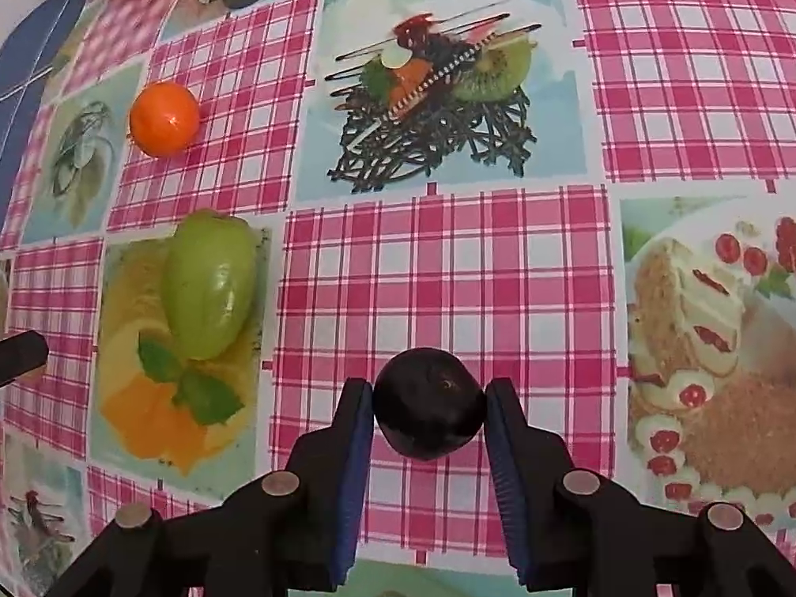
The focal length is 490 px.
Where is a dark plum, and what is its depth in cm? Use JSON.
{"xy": [430, 413], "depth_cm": 11.3}
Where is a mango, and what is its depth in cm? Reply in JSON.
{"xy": [210, 294], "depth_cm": 16.0}
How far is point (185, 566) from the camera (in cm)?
6.3
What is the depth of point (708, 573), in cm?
5.4
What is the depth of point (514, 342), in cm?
15.2
